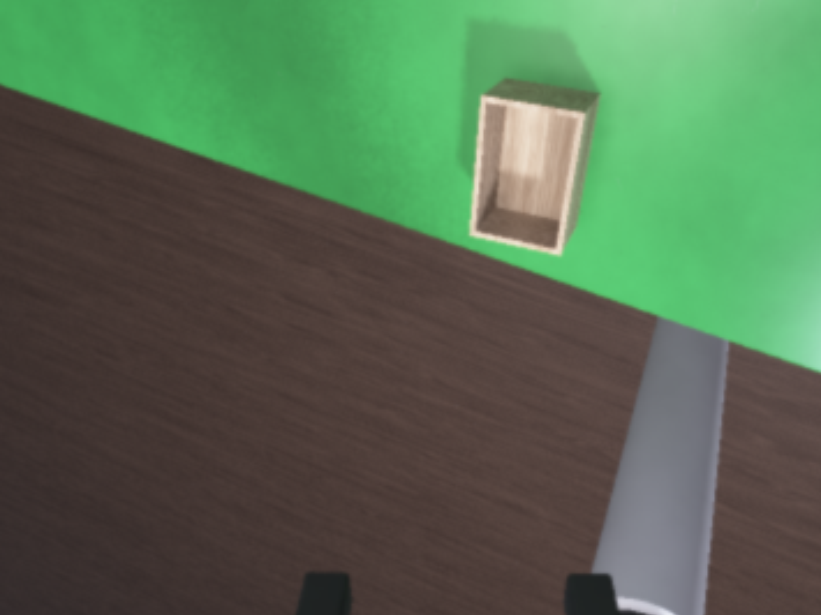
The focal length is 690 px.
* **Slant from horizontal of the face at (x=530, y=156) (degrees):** 0
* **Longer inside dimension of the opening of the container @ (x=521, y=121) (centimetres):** 6.6
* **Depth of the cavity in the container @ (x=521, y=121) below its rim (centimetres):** 3.5
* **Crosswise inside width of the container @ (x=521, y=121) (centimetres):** 4.4
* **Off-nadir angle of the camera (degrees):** 39
